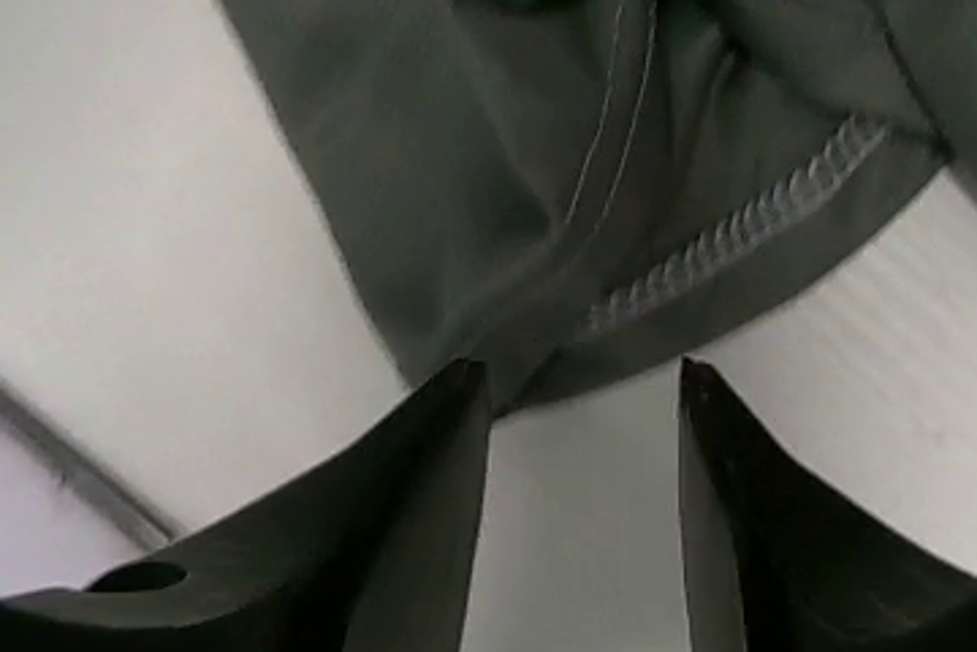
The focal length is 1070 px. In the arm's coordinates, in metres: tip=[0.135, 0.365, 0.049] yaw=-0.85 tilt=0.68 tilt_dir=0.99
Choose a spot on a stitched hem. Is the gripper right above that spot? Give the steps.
Stitched hem: pixel (734, 234)
Spot straight below the gripper: (626, 330)
Gap right in the image ≈ 0.017 m
Gap up in the image ≈ 0.017 m
Image right, in the arm's axes = (cos(yaw), sin(yaw)) = (cos(-0.85), sin(-0.85)) = (0.660, -0.751)
Image up, in the arm's axes = (-sin(yaw), cos(yaw)) = (0.751, 0.660)
Move = gap right × image right + gap up × image up = 0.017 × (0.660, -0.751) + 0.017 × (0.751, 0.660) = (0.024, -0.002) m
New position = tip + move = (0.135, 0.365) + (0.024, -0.002) = (0.159, 0.363) m
Length of the move = √(0.024² + (-0.002)²) = 0.024 m
Lined up (within 0.02 m)? 0.024 ≥ 0.02, so no
